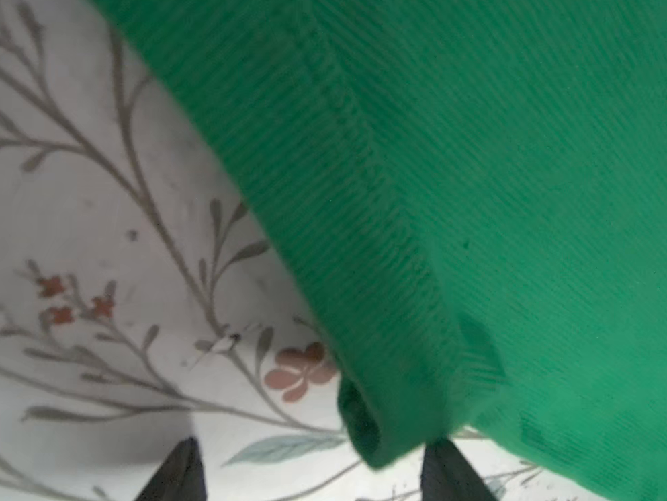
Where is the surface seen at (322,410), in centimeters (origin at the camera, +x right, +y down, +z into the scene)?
(-0.3, 3.4, 11.0)

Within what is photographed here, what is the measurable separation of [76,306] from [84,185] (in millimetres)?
21

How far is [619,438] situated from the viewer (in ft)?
0.52

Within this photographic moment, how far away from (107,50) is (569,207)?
9.5 cm

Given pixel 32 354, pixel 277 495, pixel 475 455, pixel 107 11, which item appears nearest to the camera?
pixel 107 11

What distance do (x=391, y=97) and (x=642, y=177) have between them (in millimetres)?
67

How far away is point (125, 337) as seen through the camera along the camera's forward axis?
0.273 ft

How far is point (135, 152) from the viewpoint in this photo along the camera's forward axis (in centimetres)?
6.9

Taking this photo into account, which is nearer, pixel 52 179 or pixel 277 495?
pixel 52 179

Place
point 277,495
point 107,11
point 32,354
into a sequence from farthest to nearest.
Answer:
point 277,495 → point 32,354 → point 107,11

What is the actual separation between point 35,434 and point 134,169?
0.05 meters

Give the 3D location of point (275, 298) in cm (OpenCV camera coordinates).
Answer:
(-1.2, 0.8, 9.1)

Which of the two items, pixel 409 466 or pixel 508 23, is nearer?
pixel 508 23

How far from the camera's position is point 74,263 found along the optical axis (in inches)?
2.92

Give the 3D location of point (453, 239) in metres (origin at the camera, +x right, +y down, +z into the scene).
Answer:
(0.025, -0.003, 0.095)

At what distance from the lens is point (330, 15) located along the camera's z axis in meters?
0.07

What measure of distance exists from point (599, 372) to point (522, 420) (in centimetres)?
2.6

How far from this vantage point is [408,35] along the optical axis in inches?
2.86

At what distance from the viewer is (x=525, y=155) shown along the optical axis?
0.296ft

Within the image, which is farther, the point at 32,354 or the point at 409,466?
the point at 409,466

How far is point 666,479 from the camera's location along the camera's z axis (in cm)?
18.7

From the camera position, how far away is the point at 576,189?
0.324ft
